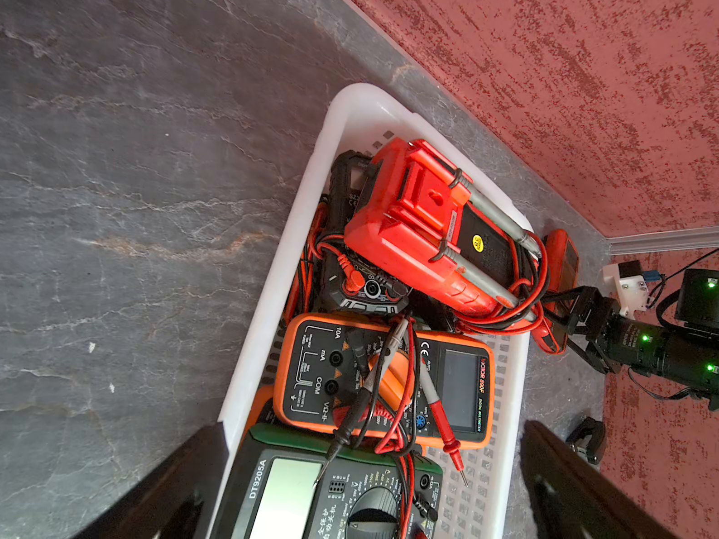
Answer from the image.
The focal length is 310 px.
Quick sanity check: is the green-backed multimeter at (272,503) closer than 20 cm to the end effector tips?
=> Yep.
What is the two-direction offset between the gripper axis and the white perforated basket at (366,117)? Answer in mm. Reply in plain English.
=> To line the gripper up with the white perforated basket at (366,117) in its own frame, it should move 3 mm to the left and 77 mm up.
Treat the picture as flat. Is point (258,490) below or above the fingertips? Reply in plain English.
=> In the picture, point (258,490) is below the fingertips.
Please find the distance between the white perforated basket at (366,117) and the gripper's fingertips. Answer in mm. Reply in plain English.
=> Measured from the fingertips, the white perforated basket at (366,117) is 198 mm away.
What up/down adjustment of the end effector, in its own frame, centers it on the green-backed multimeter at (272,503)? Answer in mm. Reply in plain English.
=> The up/down offset of the green-backed multimeter at (272,503) from the tool axis, in the tool frame, is 118 mm down.
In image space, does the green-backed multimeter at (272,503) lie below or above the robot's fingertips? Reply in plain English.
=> The green-backed multimeter at (272,503) appears below the robot's fingertips in the picture.
